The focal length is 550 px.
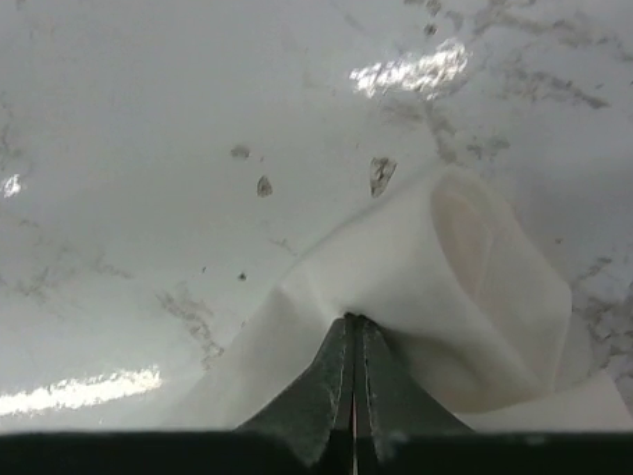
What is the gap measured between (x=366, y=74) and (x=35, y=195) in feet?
0.37

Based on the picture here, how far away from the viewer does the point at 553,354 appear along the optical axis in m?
0.14

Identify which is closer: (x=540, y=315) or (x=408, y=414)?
(x=408, y=414)

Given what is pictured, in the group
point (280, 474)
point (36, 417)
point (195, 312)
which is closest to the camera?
point (280, 474)

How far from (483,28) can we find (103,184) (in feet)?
0.39

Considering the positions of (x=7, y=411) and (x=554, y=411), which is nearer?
(x=554, y=411)

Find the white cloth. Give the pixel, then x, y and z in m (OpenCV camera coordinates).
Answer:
(477,272), at (0.042, 0.009, 0.138)

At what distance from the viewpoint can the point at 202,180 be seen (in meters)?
0.16

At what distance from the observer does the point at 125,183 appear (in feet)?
0.56

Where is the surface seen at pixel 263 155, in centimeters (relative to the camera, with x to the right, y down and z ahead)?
(-1.4, -2.3, 15.5)

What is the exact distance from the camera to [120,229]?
6.85 inches

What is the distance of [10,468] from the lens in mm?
34

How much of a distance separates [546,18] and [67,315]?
0.551 feet

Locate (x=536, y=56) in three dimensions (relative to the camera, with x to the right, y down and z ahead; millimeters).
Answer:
(53, -44, 129)

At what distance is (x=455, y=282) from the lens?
136 millimetres

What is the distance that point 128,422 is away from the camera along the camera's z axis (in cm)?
18.4

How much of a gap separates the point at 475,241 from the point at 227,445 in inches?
4.49

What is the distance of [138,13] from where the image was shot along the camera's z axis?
16.1 centimetres
